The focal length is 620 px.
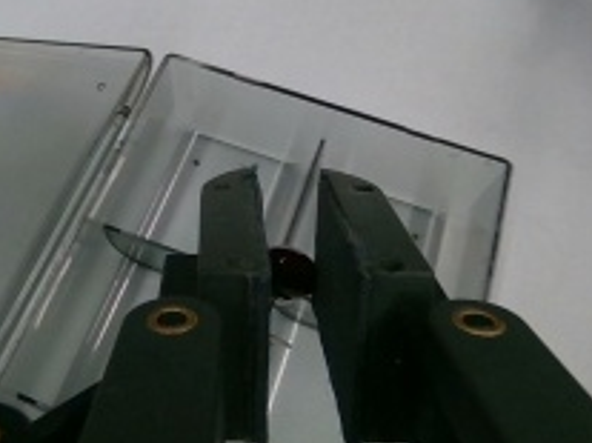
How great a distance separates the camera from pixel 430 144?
21.0 cm

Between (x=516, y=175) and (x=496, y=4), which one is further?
(x=496, y=4)

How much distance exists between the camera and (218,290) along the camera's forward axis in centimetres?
7.8

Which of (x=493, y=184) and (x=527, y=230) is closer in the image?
(x=493, y=184)

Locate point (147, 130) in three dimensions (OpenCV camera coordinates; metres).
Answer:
(-0.059, -0.036, 0.238)

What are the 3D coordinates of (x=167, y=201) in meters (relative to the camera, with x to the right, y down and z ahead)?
(-0.050, -0.008, 0.238)

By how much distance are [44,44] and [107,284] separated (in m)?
0.116

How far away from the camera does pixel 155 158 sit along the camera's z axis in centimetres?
24.3

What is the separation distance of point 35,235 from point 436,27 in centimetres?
20.1

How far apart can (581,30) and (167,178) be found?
209mm

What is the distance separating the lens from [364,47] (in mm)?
283

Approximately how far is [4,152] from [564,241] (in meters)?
0.224

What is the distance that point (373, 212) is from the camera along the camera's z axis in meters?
0.093

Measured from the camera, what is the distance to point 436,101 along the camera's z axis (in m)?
0.275

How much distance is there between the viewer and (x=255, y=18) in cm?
28.3

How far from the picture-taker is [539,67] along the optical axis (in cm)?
28.9

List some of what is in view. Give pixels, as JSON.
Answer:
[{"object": "small dark red bead", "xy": [290, 267]}]
